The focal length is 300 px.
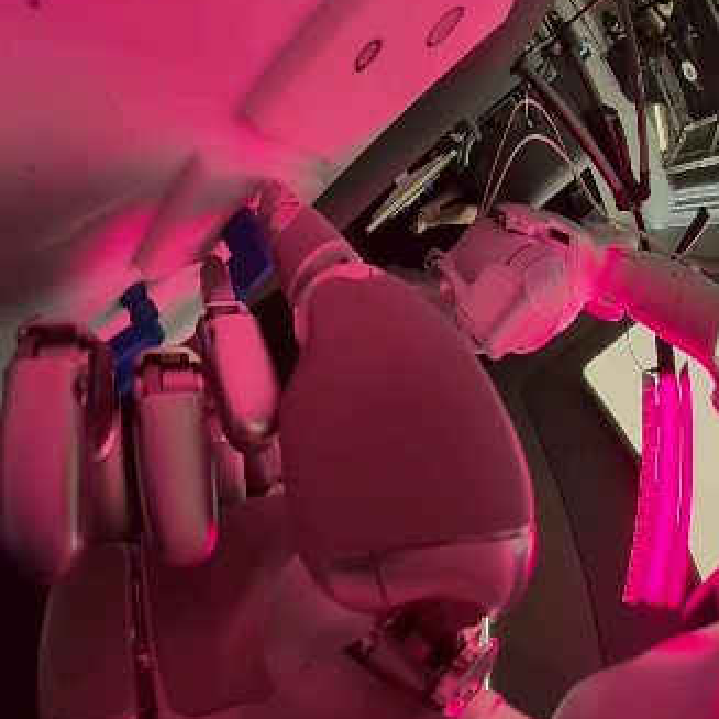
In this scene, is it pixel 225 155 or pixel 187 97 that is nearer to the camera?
pixel 187 97

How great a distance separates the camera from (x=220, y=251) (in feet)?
0.463

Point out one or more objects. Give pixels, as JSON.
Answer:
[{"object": "blue block", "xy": [135, 337]}]

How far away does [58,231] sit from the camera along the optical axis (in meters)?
0.049

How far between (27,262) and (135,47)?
0.188 ft

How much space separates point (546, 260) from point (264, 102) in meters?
0.237

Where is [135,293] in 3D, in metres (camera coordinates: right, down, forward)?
(-0.103, -0.023, 0.109)

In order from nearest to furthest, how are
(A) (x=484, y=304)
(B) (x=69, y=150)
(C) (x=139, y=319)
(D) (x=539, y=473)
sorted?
(B) (x=69, y=150), (C) (x=139, y=319), (A) (x=484, y=304), (D) (x=539, y=473)

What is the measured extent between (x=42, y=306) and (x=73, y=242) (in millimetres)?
27

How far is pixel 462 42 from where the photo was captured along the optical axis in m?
0.135

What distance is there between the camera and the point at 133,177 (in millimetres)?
61

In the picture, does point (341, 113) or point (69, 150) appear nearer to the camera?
point (69, 150)

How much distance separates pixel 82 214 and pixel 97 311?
59mm

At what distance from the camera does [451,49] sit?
0.133m

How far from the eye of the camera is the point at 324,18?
61 mm

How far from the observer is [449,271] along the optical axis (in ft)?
0.851

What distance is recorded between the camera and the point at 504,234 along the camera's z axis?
0.816ft

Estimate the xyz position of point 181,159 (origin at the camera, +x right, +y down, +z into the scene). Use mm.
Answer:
(-54, -51, 72)
